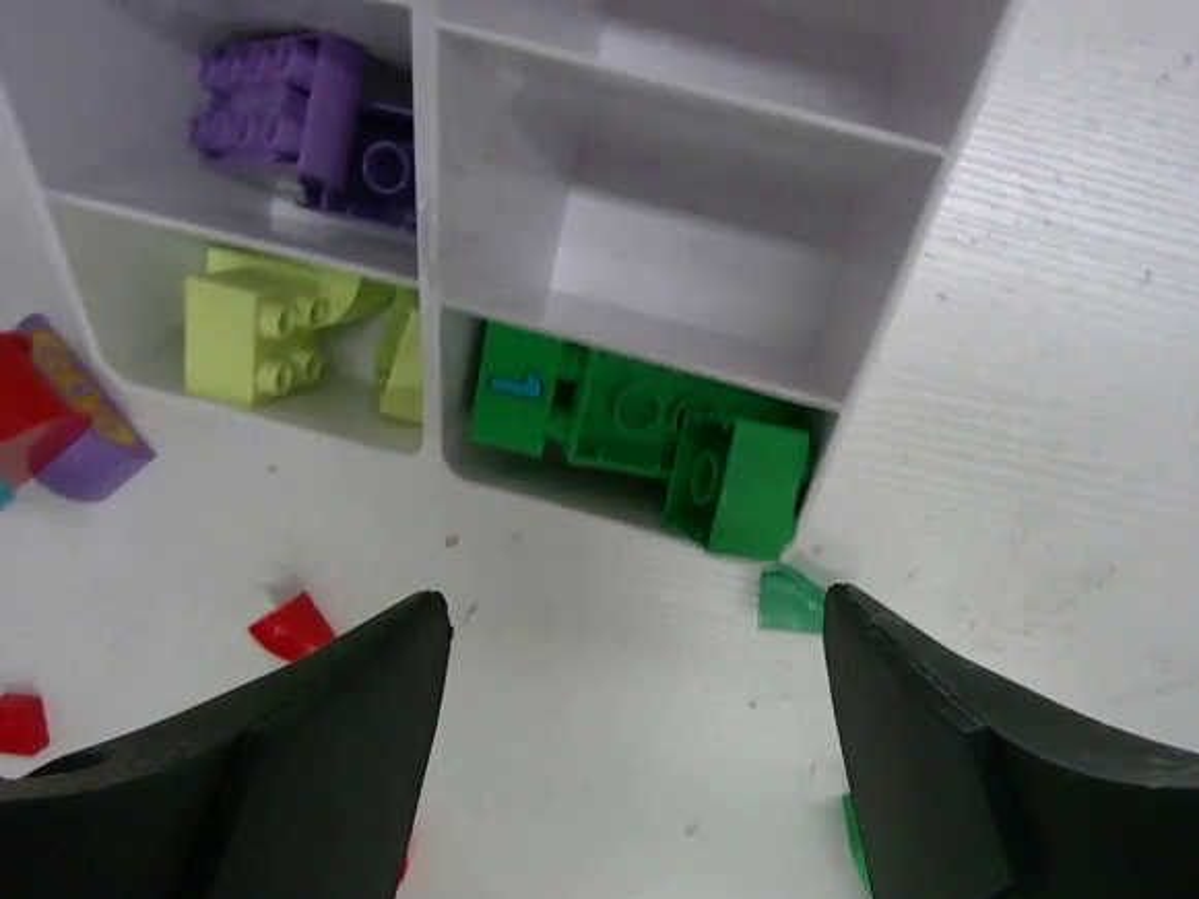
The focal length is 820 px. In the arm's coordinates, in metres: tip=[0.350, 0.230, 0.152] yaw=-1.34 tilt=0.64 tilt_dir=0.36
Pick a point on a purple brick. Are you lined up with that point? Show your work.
Purple brick: pixel (112, 452)
Spot straight below the gripper: (669, 521)
Gap right in the image ≈ -0.203 m
Gap up in the image ≈ 0.007 m
Image right, in the arm's axes = (cos(yaw), sin(yaw)) = (cos(-1.34), sin(-1.34)) = (0.229, -0.973)
Image up, in the arm's axes = (-sin(yaw), cos(yaw)) = (0.973, 0.229)
Move = gap right · image right + gap up · image up = -0.203 · (0.229, -0.973) + 0.007 · (0.973, 0.229) = (-0.040, 0.199) m
Goal = tip + move = (0.350, 0.230) + (-0.040, 0.199) = (0.310, 0.429) m
Length of the move = √((-0.040)² + 0.199²) = 0.203 m
Lined up (within 0.02 m)? 0.203 ≥ 0.02, so no
